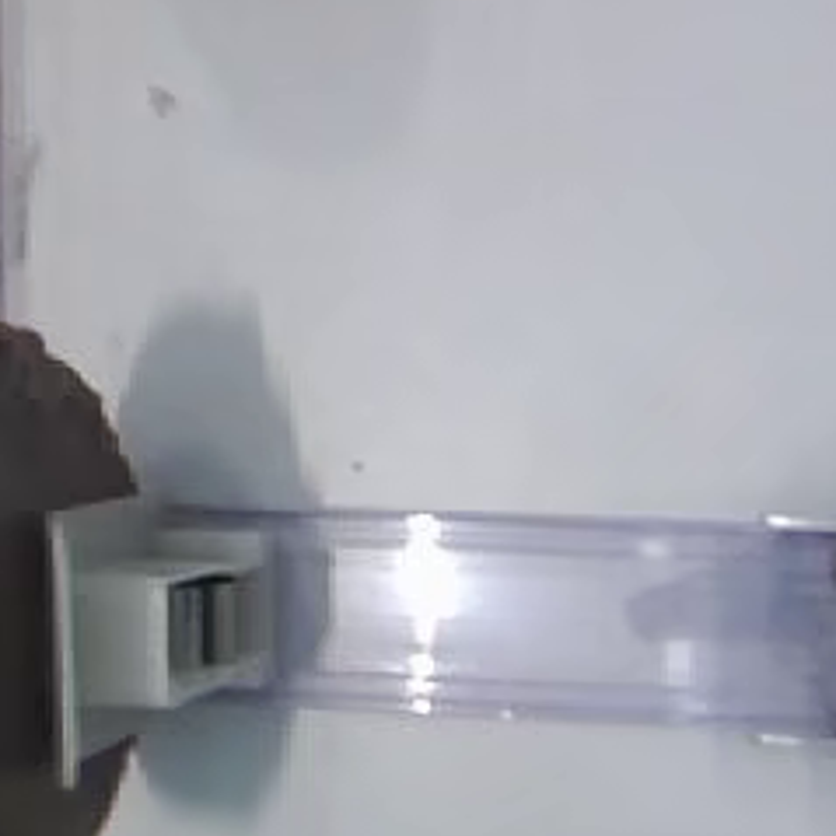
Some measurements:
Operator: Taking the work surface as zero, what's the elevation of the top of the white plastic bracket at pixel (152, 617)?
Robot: It reaches 0.046 m.
